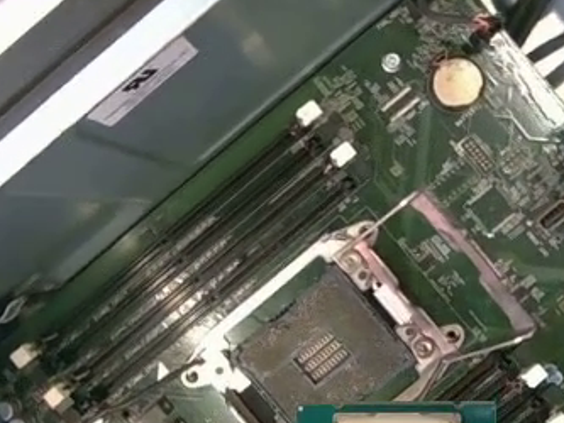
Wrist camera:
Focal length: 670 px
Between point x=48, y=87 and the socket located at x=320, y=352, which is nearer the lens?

point x=48, y=87

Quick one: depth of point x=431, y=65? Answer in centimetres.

26.9 cm

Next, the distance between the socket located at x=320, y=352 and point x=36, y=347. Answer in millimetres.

114 mm

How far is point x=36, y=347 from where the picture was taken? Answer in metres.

0.276 m

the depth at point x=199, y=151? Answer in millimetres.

266 mm

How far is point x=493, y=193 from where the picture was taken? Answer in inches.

10.6 in

